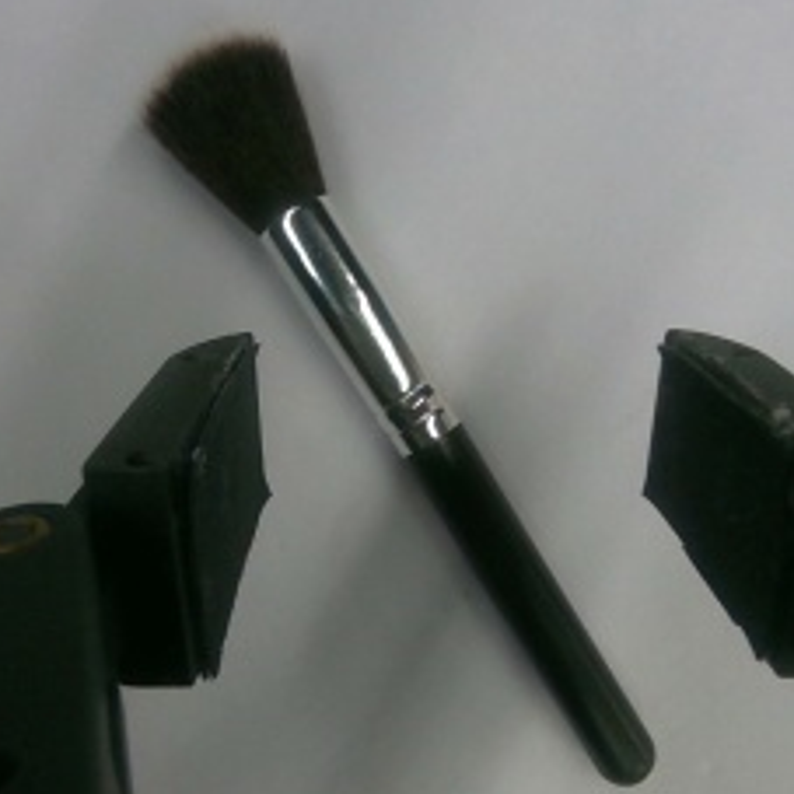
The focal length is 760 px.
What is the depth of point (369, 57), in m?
0.136
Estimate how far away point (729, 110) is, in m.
0.141
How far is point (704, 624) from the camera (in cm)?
14.6
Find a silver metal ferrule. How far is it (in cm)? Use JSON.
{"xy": [337, 292], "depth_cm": 12.8}
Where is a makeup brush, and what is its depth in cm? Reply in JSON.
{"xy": [229, 120], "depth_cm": 12.7}
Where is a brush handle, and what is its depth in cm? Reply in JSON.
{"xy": [470, 501], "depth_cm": 13.4}
